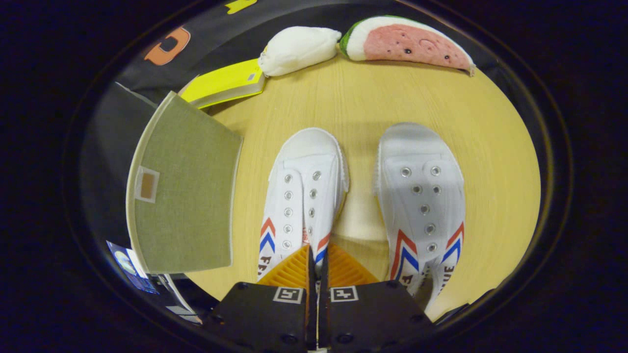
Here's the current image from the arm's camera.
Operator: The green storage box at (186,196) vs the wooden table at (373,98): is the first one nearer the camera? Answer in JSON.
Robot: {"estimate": true}
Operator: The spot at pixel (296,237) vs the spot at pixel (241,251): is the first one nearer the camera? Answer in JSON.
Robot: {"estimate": true}
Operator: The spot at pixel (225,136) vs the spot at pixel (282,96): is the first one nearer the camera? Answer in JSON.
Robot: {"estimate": true}
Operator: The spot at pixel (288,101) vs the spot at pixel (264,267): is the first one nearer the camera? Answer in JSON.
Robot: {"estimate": false}
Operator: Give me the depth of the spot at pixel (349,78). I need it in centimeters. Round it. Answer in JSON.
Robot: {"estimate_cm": 23}
